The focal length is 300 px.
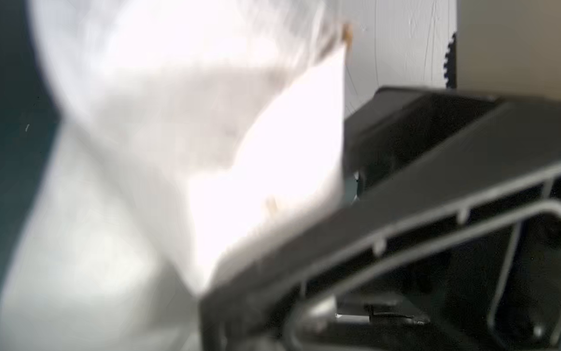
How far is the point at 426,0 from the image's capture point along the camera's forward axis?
1.661ft

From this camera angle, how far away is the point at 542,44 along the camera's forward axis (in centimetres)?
7.0

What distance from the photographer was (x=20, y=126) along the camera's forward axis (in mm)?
183

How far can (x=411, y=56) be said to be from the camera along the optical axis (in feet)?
1.79

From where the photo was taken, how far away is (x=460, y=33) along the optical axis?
3.53 inches

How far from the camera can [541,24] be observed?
0.224 feet

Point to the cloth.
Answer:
(161,110)
